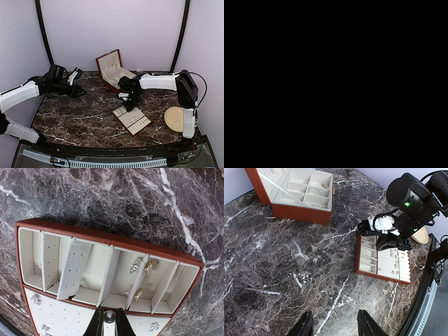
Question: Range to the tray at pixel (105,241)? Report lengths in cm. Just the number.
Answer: 7.4

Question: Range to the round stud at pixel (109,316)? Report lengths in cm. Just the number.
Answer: 7.8

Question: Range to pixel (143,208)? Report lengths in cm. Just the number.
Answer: 8.7

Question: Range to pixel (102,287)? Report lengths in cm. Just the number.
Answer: 8.6

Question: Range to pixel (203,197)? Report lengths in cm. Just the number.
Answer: 7.8

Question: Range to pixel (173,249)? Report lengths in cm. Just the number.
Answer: 9.4

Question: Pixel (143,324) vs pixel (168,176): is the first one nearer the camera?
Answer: No.

